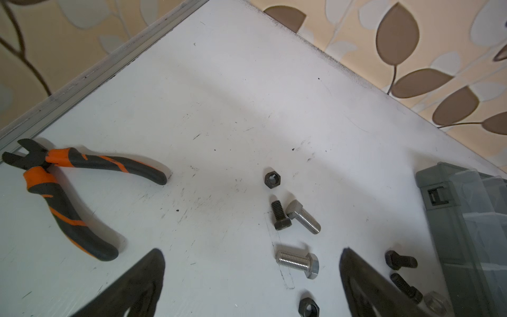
Question: If this photo were flipped top to bottom, would the silver screw at (294, 210) appear to the left or right of the black screw at (397, 261)?
[1] right [2] left
Answer: [2] left

Question: Suppose the image is rotated 180 degrees. Which of the black screw at (397, 261) or the black nut at (272, 178) would end up nearer the bottom edge?
[1] the black screw [2] the black nut
Answer: [2] the black nut

Question: If you walked around to the far side and faced the camera, would the black screw at (397, 261) be on your left or right relative to the silver screw at (294, 210)?
[1] right [2] left
Answer: [2] left

